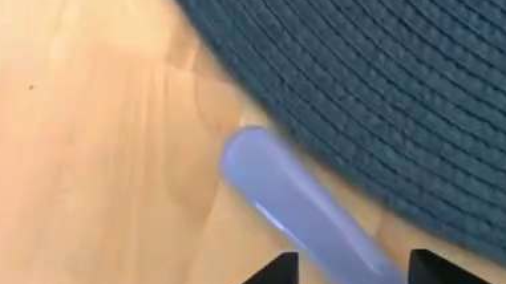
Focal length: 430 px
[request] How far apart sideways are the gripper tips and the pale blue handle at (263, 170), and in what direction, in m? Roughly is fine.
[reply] 0.02 metres left
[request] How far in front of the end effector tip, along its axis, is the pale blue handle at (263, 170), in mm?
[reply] Around 16 millimetres
